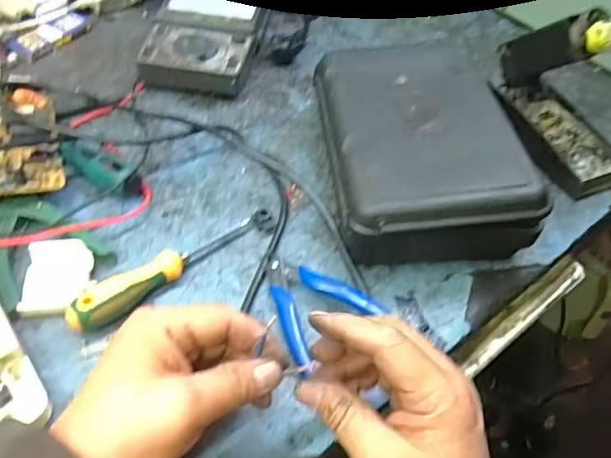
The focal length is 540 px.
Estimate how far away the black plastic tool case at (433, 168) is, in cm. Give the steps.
Opposite edges: (336, 201), (552, 201)
Physical size across the line of sight ≈ 19.7 cm
Size in the image = 552 - 336 = 216 px
Depth = focal length * physical size / size in the image = 540 * 19.7 / 216 = 49.2 cm
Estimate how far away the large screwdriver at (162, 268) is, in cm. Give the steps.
Opposite edges: (65, 322), (273, 217)
Physical size across the line of sight ≈ 18.3 cm
Size in the image = sqrt((273 - 65)^2 + (322 - 217)^2) = 233 px
Depth = focal length * physical size / size in the image = 540 * 18.3 / 233 = 42.4 cm
